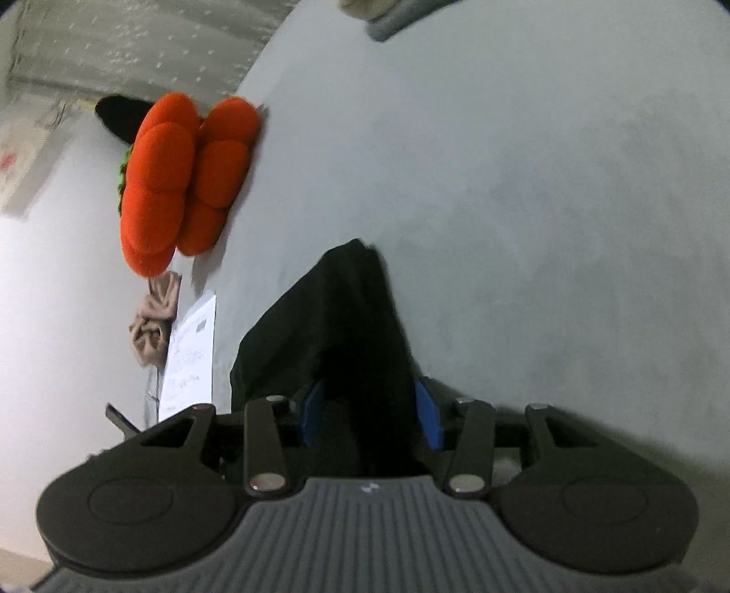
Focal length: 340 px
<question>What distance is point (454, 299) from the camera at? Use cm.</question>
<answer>Around 15.5 cm.</answer>
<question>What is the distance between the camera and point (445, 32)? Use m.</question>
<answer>The depth is 0.201 m.</answer>
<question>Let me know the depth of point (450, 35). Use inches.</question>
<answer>It's 7.7 in away.</answer>
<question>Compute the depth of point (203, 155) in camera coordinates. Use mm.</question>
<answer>The depth is 510 mm.</answer>
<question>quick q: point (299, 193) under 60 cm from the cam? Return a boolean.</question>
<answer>True</answer>
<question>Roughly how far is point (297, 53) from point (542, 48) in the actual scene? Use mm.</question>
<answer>About 609 mm, straight-line.</answer>
